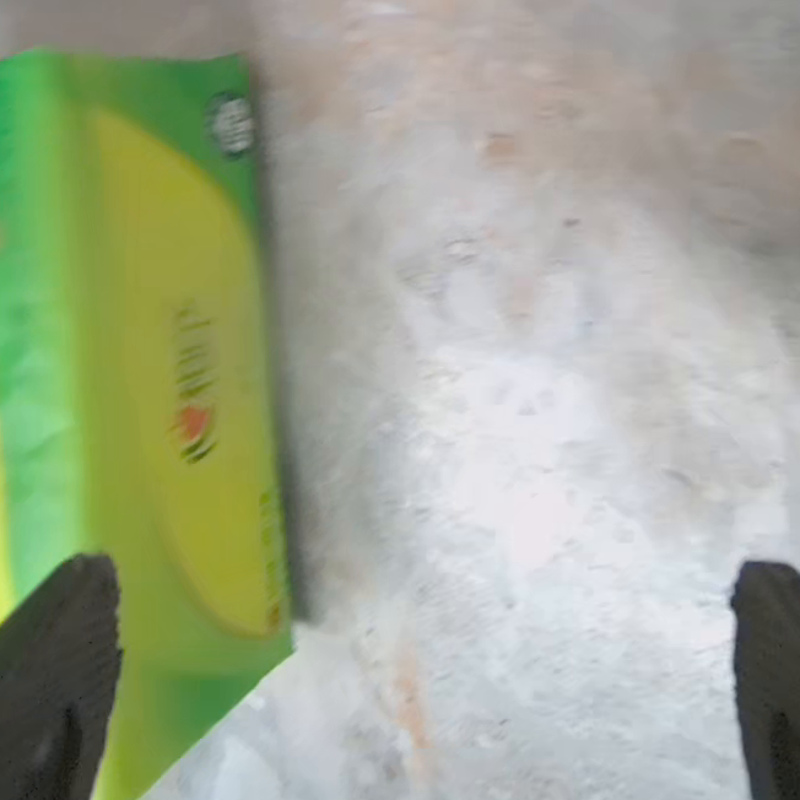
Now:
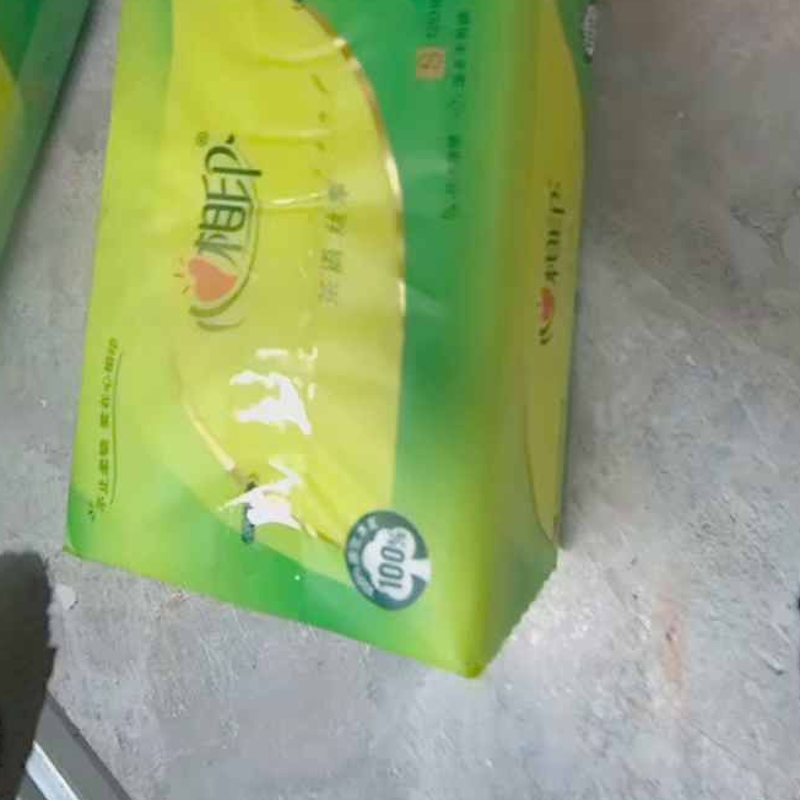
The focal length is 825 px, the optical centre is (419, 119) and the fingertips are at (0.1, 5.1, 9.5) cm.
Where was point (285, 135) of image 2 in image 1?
out of view
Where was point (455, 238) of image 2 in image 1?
[33, 400]
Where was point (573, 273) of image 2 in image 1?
[258, 367]
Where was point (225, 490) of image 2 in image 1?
out of view
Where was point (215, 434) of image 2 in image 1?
out of view
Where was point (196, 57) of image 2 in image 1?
out of view
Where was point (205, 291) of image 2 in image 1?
out of view
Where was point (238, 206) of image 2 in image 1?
out of view
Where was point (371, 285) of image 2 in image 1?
out of view
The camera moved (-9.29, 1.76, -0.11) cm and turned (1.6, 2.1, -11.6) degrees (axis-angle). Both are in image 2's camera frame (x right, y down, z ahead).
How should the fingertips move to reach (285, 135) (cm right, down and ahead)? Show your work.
Match in image 1: out of view, so can't triangulate
Depth ~ 16.8 cm
Right of the camera = (x - centre x) * depth / focal length = (285 - 419) * 16.8 / 825 = -2.7 cm
Down from the camera = (y - centre y) * depth / focal length = (135 - 119) * 16.8 / 825 = 0.3 cm
Offset = (right, down, depth) - fingertips = (-2.7, 0.3, 16.8) - (0.1, 5.1, 9.5) = (-2.8, -4.8, 7.3) cm
If I closed now, would that point be between the fingertips? no
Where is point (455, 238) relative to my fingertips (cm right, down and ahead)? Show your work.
Match in image 1: (33, 400)
Lens distortion: small
With the camera's turn undone = (33, 400) rotated by (-1.6, -2.1, 11.6) degrees = (-61, 342)
Shift in x = -61 - 455 = -516 px
Pixels from centre = -61 - 419 = -480 px
Depth = (focal length * move right - pixels from centre * move ahead) / shift = (825 * (-9.29) - (-480) * (-0.11)) / (-516) = (-7664.25 - 52.8) / (-516) = -7717.05 / (-516) = 15.0 cm
Right of the camera ~ 0.6 cm
Down from the camera ~ 2.0 cm
Offset = (right, down, depth) - fingertips = (0.6, 2.0, 15.0) - (0.1, 5.1, 9.5) = (0.5, -3.1, 5.5) cm
If I closed now, would that point be between the fingertips? no
